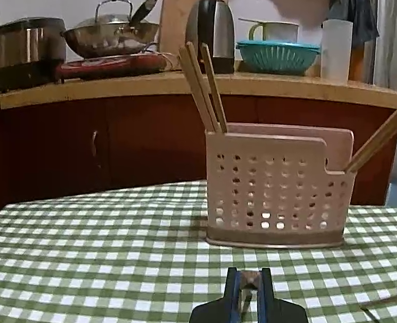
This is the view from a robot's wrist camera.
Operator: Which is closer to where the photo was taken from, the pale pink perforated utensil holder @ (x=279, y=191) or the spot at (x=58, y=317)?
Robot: spot at (x=58, y=317)
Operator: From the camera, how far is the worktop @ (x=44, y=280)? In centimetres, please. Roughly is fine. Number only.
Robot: 33
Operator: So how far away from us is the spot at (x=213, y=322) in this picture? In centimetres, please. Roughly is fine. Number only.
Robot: 8
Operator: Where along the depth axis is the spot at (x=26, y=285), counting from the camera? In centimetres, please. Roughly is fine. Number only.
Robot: 32
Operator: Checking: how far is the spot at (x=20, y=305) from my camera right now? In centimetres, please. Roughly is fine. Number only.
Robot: 29
